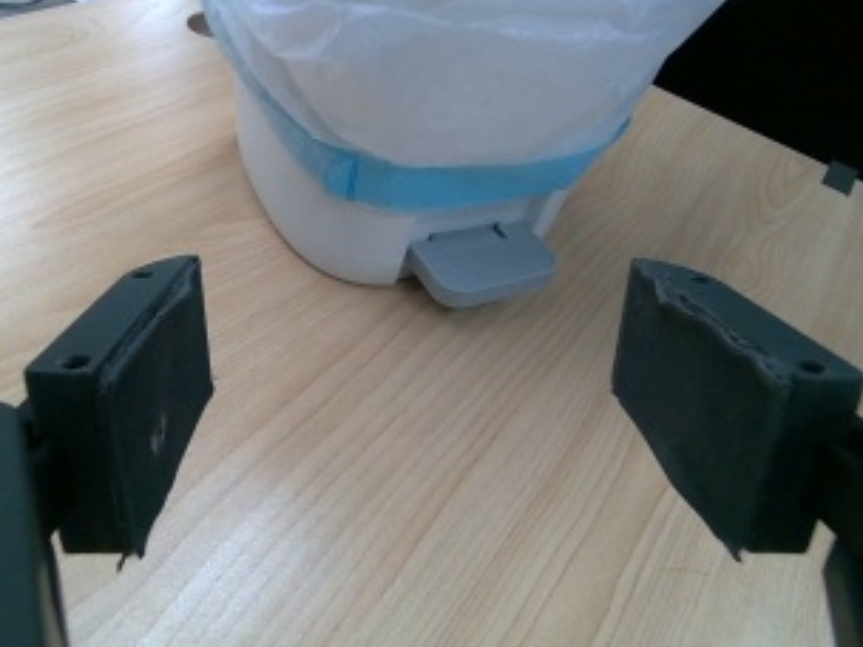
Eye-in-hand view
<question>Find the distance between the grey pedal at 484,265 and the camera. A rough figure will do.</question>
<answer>29 cm.</answer>
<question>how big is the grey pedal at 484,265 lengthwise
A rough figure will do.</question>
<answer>It's about 7 cm long.</answer>
